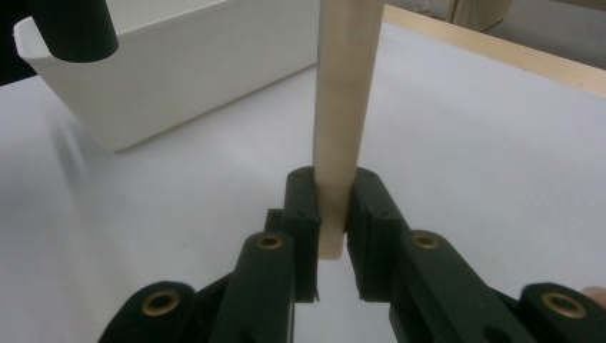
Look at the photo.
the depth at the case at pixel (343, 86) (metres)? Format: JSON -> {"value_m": 0.075}
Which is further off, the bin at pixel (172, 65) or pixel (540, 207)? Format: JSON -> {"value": "bin at pixel (172, 65)"}
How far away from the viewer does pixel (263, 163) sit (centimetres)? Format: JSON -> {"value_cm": 25.4}
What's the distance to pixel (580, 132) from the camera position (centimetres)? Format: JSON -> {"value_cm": 25.0}
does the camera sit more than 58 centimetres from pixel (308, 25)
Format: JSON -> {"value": false}
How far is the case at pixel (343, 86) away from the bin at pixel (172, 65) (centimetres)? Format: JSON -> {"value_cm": 22.1}
